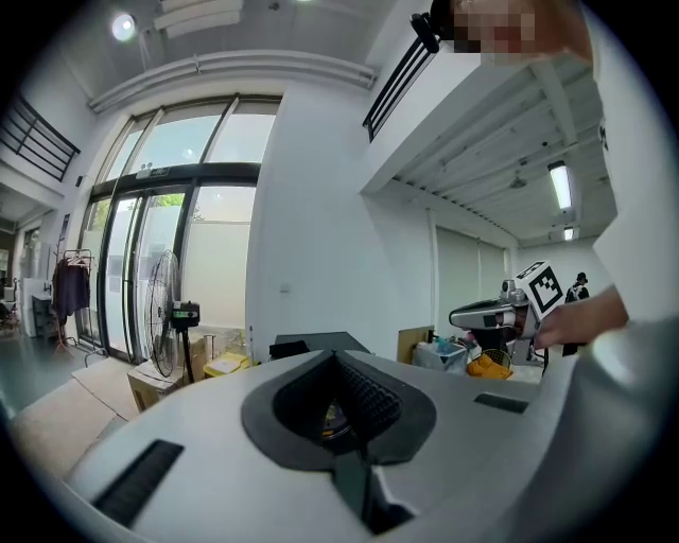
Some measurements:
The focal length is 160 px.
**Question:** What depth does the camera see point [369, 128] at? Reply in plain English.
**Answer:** 1.80m, roughly.

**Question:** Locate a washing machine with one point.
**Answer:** I can't answer that: there isn't a washing machine in the photo.

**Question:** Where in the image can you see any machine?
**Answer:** [318, 344]

